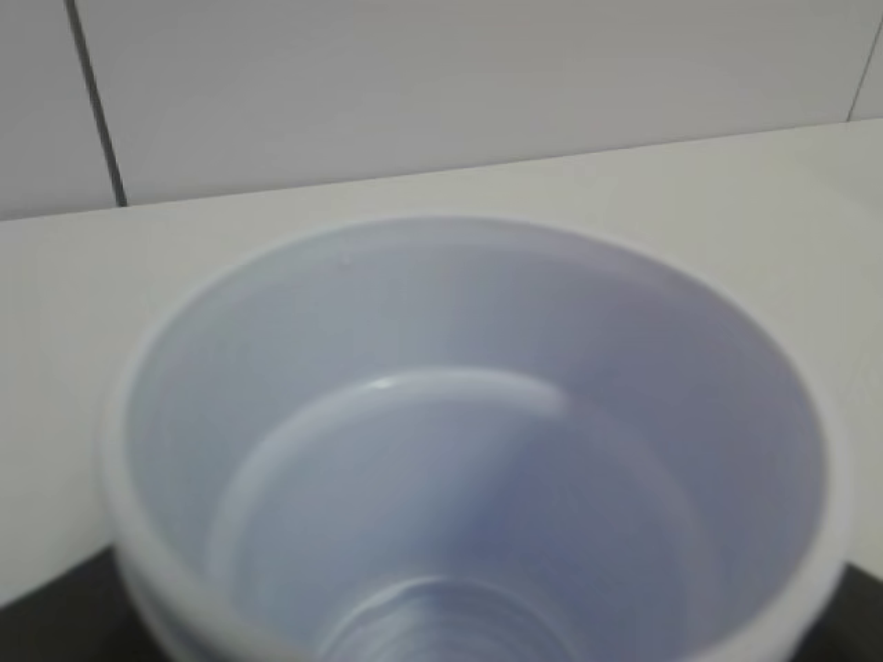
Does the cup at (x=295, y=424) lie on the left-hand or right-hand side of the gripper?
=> Left
